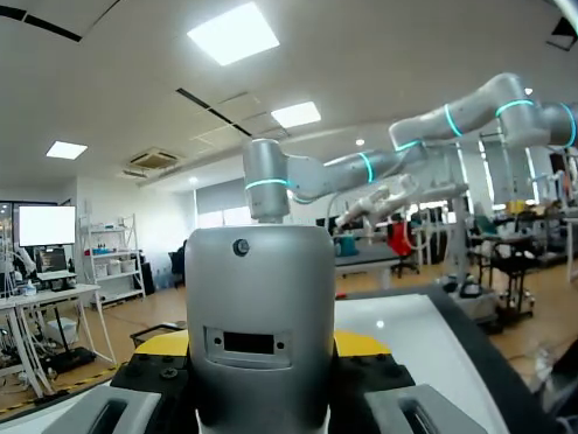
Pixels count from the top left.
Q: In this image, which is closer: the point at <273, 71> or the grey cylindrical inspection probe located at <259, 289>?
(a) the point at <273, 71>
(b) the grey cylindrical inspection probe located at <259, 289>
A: b
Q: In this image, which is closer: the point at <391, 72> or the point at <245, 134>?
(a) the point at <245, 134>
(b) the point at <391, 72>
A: b
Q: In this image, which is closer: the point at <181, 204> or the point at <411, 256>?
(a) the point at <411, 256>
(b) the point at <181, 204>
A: a
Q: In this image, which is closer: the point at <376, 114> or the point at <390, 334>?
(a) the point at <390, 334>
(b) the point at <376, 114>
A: a
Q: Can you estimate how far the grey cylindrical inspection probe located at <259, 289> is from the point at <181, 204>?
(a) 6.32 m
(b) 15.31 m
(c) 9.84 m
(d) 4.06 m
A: a
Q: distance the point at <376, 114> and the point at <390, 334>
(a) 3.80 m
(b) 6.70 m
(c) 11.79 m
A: a
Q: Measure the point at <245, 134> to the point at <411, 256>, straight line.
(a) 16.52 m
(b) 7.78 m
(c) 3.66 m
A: c
